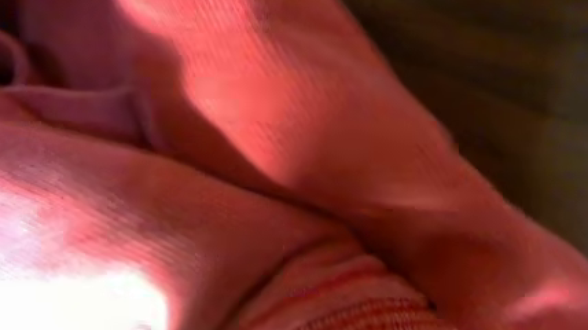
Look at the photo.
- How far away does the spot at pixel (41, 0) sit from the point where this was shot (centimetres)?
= 8.3
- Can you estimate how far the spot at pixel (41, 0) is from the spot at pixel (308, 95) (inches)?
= 2.2
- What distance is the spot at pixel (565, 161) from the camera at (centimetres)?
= 7.9
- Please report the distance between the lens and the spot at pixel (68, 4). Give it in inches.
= 3.2
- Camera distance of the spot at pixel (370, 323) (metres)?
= 0.065
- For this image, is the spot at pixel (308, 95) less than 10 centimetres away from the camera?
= Yes.
